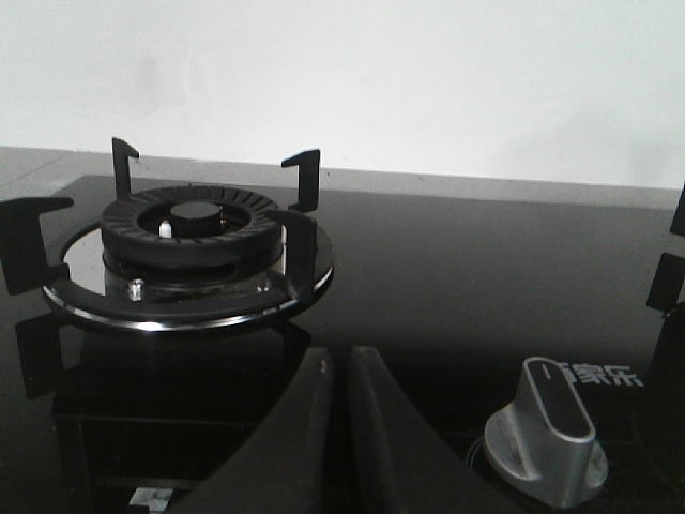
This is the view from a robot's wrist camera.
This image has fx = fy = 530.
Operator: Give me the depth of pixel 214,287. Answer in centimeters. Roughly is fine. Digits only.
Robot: 29
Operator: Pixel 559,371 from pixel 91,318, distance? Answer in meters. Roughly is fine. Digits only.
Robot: 0.22
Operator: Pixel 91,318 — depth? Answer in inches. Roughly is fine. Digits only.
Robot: 11
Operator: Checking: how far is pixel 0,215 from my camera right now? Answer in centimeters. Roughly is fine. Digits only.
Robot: 25
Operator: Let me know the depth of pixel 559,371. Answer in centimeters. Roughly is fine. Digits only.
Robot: 20
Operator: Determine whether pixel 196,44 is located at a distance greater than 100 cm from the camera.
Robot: No.
